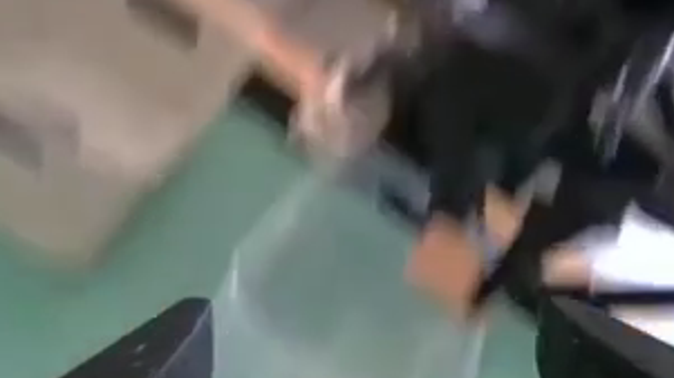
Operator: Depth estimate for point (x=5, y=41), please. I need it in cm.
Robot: 42.8
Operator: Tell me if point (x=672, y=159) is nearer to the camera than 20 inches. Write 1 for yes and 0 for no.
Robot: 1
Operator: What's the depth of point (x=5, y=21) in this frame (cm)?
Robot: 41.4
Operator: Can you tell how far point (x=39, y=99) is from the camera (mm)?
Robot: 419
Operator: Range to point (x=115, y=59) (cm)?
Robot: 47.8
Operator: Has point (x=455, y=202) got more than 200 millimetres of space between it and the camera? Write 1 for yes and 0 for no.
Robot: 1
